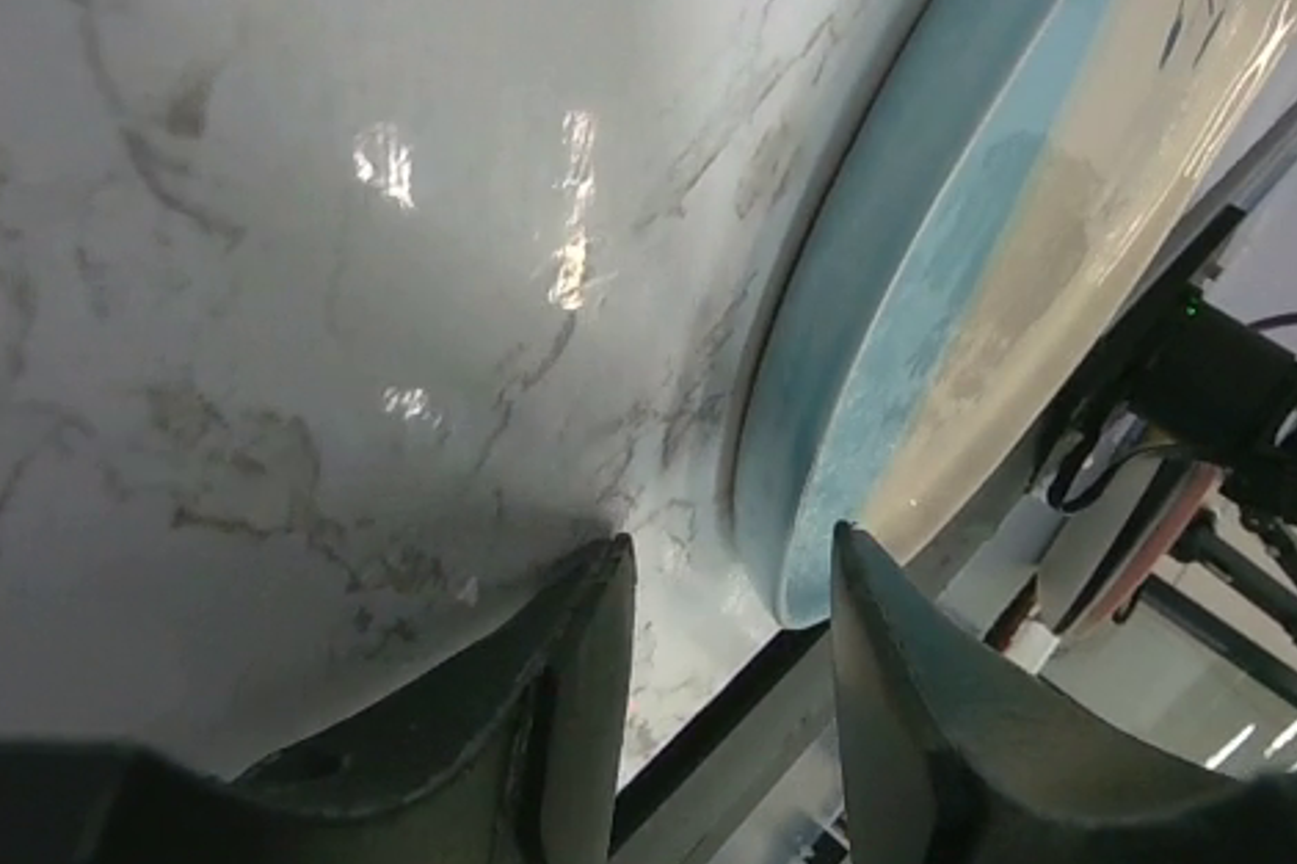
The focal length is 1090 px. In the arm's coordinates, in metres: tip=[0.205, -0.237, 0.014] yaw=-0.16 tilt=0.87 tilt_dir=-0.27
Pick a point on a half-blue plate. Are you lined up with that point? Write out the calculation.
Half-blue plate: at (939, 271)
Where the gripper would land, going straight down: (656, 498)
Gap right in the picture ≈ 0.067 m
Gap up in the picture ≈ -0.006 m, ignoring height (the point only appears above the landing spot because of the viewpoint)
Picture right, in the arm's axes = (cos(yaw), sin(yaw)) = (cos(-0.16), sin(-0.16)) = (0.987, -0.159)
Picture up, in the arm's axes = (-sin(yaw), cos(yaw)) = (0.159, 0.987)
Move = gap right × picture right + gap up × picture up = 0.067 × (0.987, -0.159) + (-0.006) × (0.159, 0.987) = (0.065, -0.017) m
Target = tip + move = (0.205, -0.237) + (0.065, -0.017) = (0.270, -0.254) m
Distance to move = √(0.065² + (-0.017)²) = 0.067 m
Lined up (within 0.02 m)? 0.067 ≥ 0.02, so no
